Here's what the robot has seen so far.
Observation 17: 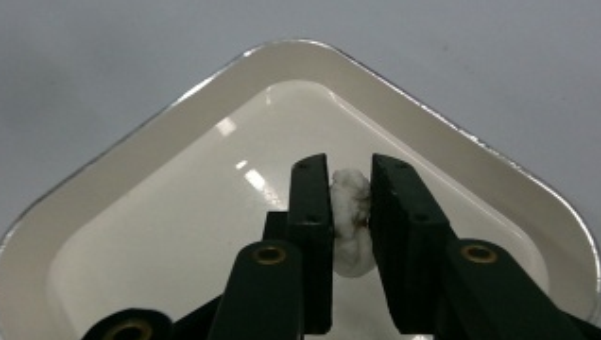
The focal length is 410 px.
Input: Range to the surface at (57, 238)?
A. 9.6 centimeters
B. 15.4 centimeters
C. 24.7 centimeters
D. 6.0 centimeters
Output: B
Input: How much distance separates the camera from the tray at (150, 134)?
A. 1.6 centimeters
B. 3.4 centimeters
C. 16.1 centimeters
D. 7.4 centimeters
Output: C
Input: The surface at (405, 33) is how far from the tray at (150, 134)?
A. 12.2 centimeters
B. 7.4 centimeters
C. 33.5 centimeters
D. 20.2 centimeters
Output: A
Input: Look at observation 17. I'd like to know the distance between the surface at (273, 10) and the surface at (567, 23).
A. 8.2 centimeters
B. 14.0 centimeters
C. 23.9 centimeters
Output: B
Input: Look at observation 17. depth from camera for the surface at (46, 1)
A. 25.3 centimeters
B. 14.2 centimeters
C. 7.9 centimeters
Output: A
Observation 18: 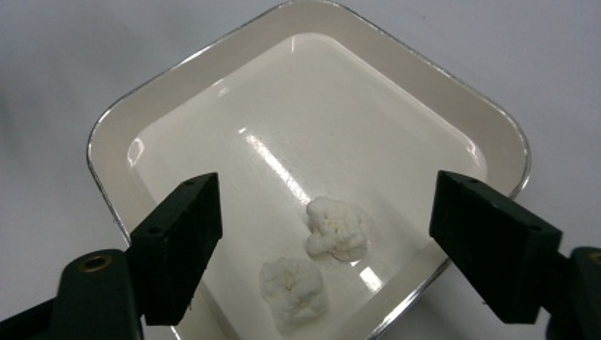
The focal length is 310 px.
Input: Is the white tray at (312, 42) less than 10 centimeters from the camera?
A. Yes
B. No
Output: B
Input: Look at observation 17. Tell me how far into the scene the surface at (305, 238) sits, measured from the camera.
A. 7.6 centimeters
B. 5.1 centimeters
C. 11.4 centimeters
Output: A
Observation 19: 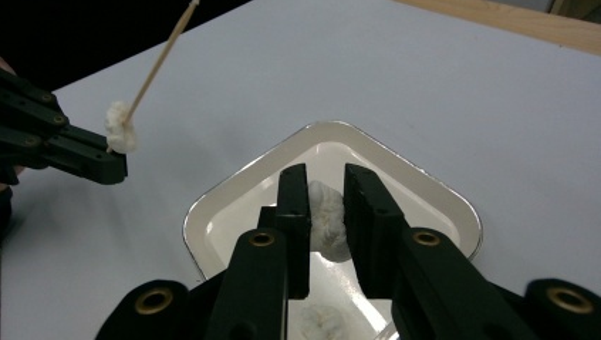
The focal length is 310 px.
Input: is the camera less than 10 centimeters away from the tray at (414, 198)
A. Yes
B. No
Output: B
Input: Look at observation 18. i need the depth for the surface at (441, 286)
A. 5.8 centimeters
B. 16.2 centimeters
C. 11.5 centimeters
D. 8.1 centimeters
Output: C
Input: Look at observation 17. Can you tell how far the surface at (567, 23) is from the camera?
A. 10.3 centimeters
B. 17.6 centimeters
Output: B
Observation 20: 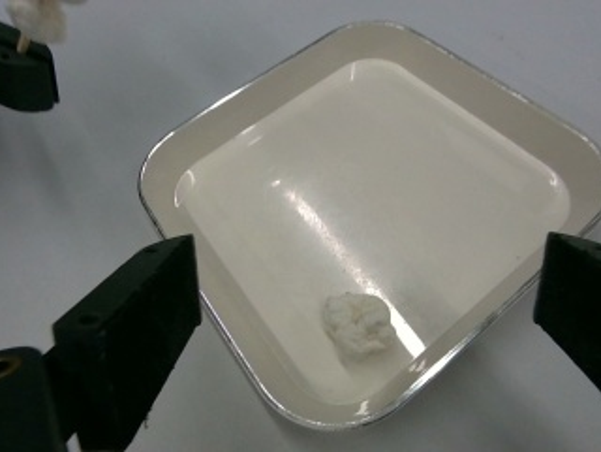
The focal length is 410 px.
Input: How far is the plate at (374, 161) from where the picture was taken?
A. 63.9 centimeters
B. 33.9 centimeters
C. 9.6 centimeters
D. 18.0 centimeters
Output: D
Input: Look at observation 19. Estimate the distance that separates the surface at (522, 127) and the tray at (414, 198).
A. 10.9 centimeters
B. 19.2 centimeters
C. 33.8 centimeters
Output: A
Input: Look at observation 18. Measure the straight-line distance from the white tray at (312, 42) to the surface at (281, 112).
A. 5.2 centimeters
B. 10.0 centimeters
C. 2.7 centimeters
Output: A
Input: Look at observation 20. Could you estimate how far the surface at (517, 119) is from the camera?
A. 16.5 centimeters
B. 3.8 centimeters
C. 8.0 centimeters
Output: A
